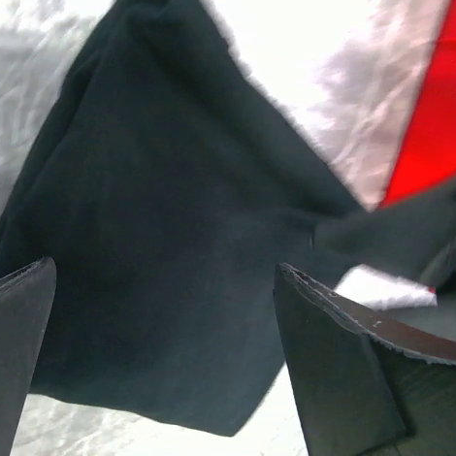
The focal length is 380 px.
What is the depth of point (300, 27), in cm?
24.4
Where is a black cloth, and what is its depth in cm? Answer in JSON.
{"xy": [167, 188], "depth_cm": 21.5}
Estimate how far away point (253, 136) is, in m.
0.236
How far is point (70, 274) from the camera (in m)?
0.198
